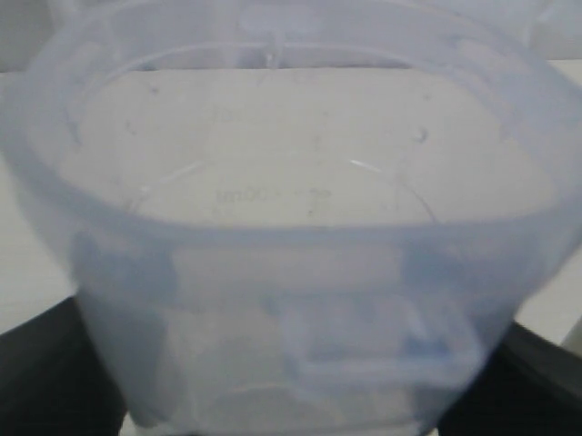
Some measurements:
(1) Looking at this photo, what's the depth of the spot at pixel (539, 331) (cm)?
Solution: 23.3
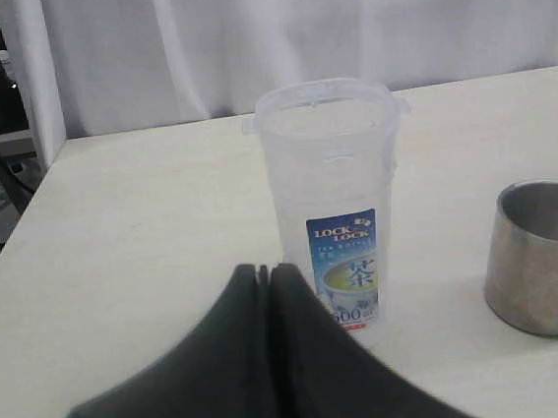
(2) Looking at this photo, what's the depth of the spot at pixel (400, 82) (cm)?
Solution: 67.7
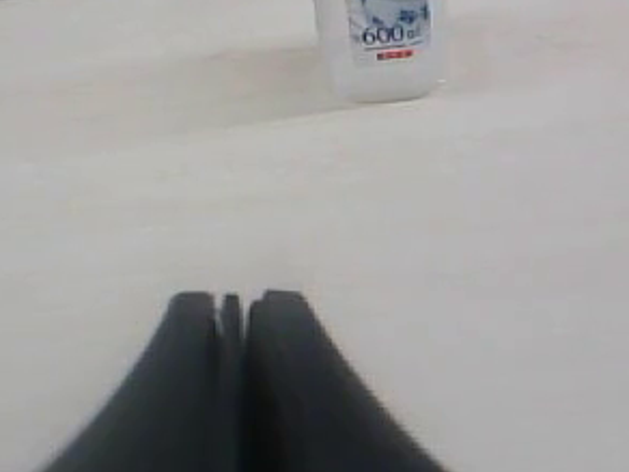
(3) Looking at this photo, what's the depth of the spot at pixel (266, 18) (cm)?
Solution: 60.4
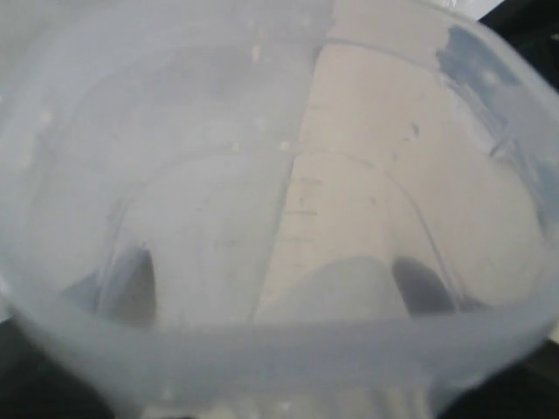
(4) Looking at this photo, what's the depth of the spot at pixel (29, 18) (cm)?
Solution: 40.2
